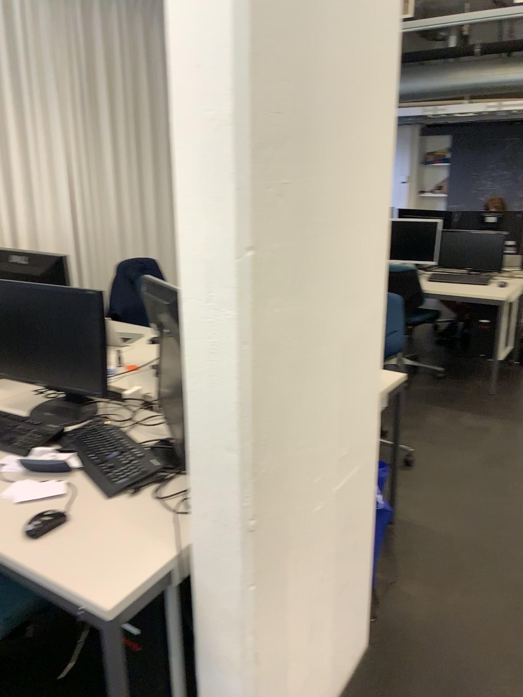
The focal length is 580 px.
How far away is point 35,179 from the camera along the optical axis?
3.79 metres

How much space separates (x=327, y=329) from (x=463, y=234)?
3762mm

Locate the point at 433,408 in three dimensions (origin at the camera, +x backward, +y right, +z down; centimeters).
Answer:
(-395, 118, 46)

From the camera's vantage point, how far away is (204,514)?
4.10 ft

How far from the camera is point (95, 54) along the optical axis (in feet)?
13.3

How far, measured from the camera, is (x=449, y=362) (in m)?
4.58

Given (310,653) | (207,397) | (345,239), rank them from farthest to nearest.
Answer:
(310,653), (345,239), (207,397)

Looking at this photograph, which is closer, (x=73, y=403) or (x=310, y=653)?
(x=310, y=653)

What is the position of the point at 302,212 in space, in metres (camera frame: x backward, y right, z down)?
(-1.19, 0.09, -0.26)

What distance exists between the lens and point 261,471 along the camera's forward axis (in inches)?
47.8

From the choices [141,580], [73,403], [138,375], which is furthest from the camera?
[138,375]

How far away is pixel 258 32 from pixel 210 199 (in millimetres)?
288

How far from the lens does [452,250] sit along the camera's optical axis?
4.68 m

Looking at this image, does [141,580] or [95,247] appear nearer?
[141,580]

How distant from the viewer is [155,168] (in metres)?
4.74

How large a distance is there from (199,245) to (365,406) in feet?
2.67

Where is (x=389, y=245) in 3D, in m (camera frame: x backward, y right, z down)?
(-4.88, 1.09, -0.81)

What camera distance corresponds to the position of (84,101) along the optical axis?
13.2ft

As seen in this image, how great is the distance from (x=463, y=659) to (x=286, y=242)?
162 cm

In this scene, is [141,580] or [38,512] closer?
[141,580]

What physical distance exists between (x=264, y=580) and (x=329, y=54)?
3.75 feet

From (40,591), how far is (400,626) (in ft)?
4.47

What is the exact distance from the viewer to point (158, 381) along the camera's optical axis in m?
1.93
